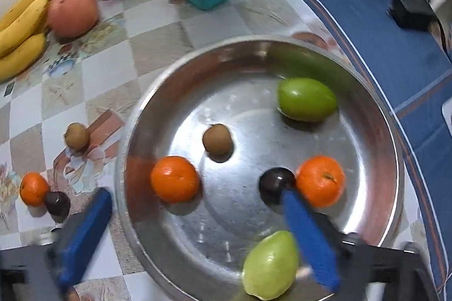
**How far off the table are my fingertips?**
Around 6.3cm.

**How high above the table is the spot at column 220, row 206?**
Around 0.0cm.

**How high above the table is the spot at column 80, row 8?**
Around 4.0cm.

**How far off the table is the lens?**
Around 19.5cm.

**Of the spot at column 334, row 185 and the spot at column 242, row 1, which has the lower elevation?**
The spot at column 242, row 1.

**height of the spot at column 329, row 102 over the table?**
Around 2.7cm.

